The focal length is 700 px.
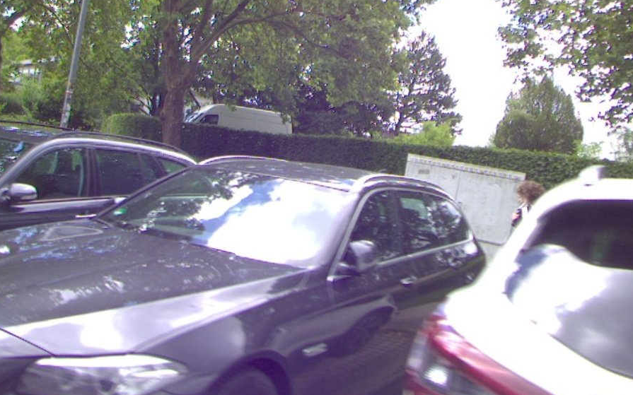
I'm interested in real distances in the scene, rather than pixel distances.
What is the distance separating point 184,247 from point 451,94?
50.9m

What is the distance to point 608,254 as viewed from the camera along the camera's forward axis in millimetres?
1752

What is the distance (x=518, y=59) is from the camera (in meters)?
17.3

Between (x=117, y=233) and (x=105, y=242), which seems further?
(x=117, y=233)

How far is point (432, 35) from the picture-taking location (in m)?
51.1

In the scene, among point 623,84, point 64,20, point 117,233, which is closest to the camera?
point 117,233

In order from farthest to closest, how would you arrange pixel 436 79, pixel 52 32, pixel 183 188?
pixel 436 79 > pixel 52 32 > pixel 183 188

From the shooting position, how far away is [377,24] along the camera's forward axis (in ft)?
53.0

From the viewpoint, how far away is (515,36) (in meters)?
16.6

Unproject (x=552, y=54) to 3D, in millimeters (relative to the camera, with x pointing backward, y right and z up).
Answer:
(-15010, 5018, 2970)

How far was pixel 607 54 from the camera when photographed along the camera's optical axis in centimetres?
1472

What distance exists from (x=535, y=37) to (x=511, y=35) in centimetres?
55

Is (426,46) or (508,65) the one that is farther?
(426,46)

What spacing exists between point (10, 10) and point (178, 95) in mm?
12941

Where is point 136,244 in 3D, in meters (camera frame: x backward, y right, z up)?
(-3.48, -0.91, -0.23)

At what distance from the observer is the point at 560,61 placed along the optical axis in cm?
1485

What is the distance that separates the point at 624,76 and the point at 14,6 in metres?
10.8

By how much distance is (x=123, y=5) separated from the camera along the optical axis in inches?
1246

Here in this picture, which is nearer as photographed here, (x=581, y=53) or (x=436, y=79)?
(x=581, y=53)

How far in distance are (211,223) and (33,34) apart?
3216 cm

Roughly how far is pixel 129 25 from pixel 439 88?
26992 millimetres

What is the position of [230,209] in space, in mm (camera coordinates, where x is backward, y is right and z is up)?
(-5151, -637, -82)

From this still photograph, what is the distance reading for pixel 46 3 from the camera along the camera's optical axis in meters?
32.2
